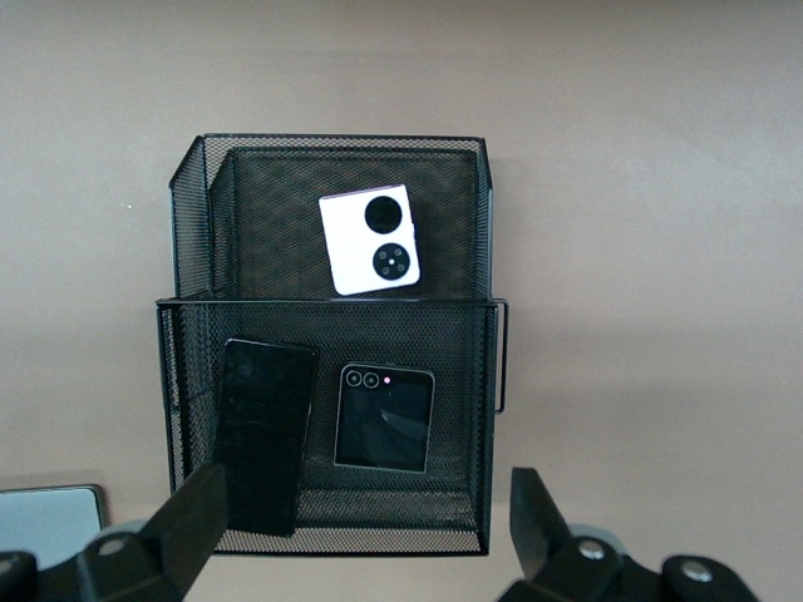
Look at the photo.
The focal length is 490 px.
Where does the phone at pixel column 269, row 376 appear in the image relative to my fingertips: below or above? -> Above
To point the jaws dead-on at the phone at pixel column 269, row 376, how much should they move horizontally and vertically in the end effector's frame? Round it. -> Left by 0.09 m; down by 0.02 m
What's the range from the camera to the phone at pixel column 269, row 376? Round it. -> 0.37 m
